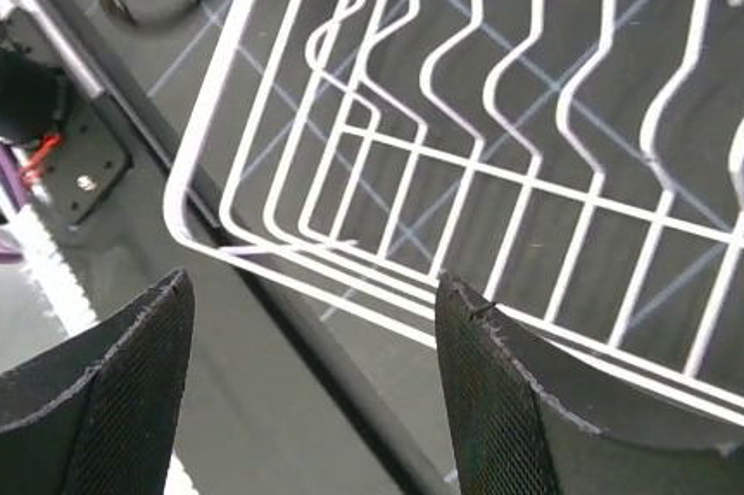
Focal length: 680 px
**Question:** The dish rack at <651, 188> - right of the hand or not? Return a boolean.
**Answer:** True

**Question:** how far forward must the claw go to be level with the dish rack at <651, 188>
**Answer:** 128 millimeters

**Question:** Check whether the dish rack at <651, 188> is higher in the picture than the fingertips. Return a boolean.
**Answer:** True

